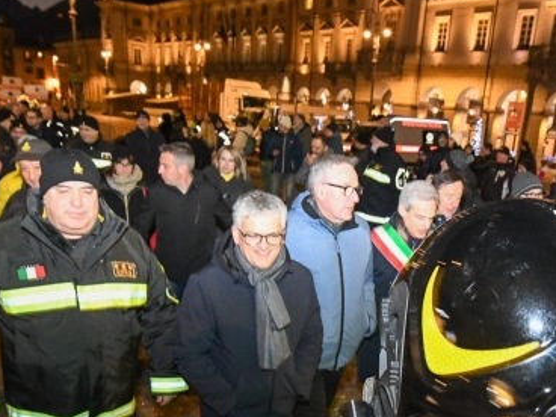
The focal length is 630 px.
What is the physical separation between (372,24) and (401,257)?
4760 centimetres

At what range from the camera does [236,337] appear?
11.4 feet

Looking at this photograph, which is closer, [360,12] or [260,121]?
[260,121]

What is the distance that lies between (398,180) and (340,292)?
586 cm

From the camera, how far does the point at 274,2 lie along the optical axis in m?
63.4

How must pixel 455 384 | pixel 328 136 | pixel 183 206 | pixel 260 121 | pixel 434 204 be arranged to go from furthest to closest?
pixel 260 121
pixel 328 136
pixel 183 206
pixel 434 204
pixel 455 384

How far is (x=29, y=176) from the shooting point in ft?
17.0

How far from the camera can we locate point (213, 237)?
724 cm

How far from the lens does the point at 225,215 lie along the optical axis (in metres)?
7.28

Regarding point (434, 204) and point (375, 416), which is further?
point (434, 204)

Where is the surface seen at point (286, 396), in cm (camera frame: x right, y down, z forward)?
(6, 109, 351)

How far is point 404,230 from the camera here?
200 inches

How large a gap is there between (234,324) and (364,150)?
40.0 feet

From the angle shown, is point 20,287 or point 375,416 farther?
point 20,287

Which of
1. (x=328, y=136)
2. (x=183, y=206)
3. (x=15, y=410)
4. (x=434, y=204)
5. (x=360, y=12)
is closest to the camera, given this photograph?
(x=15, y=410)

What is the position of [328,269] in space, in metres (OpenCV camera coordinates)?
(0.37, 0.44, 4.33)

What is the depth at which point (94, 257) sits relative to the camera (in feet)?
11.1

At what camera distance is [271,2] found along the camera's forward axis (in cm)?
6398

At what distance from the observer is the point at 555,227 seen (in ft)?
4.05

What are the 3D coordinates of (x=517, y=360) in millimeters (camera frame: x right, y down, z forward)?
(468, 294, 1141)

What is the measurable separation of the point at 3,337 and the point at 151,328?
753 millimetres

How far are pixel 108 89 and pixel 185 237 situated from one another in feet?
229

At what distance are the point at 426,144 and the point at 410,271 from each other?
52.3 ft
